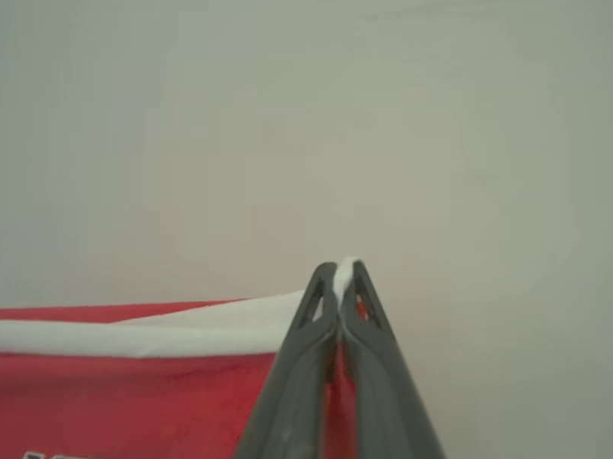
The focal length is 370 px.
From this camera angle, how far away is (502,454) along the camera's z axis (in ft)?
0.727

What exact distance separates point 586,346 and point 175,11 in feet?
1.233

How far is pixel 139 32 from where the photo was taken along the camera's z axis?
1.015 ft

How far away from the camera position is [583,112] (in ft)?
0.725

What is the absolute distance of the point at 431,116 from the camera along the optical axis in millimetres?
246

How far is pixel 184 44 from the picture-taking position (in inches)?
11.62

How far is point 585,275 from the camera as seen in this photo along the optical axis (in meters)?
0.214

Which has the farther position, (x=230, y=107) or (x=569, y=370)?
(x=230, y=107)

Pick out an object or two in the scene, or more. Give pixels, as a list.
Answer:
- garment [59,408]

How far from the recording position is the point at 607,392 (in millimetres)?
205

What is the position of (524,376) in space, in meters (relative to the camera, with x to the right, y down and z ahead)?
(0.146, 0.098, 0.220)

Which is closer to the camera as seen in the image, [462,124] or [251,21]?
[462,124]

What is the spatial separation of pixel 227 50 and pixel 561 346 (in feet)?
1.025

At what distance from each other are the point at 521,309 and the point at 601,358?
60 mm

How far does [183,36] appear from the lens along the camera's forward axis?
0.970ft

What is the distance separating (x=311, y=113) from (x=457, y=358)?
0.199 metres

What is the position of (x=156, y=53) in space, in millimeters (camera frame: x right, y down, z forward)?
(-111, -131, 300)
